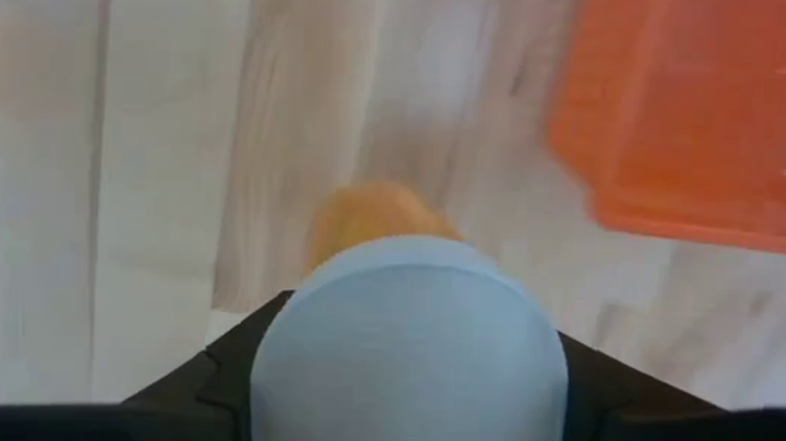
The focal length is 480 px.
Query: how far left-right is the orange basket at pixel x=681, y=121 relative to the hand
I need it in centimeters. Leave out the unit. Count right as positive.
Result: +11.1
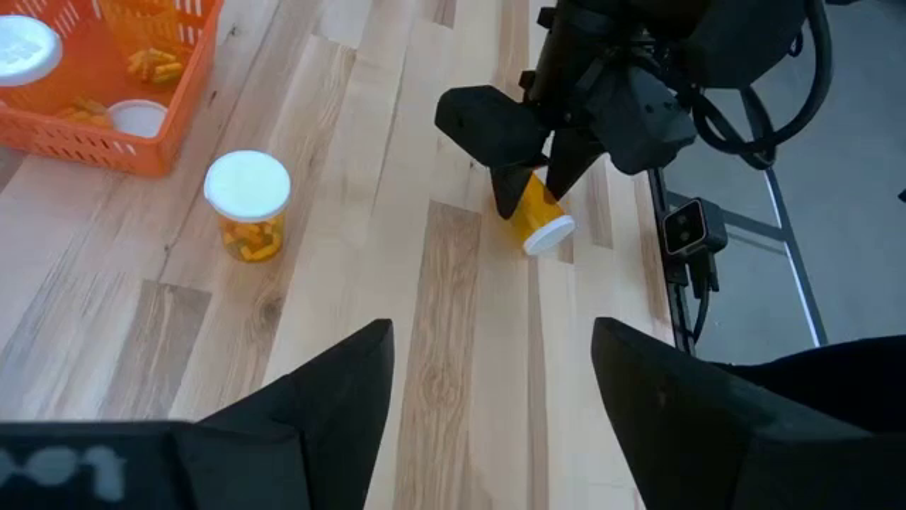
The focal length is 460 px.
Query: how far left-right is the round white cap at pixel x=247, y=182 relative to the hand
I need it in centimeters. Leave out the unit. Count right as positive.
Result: -12.9
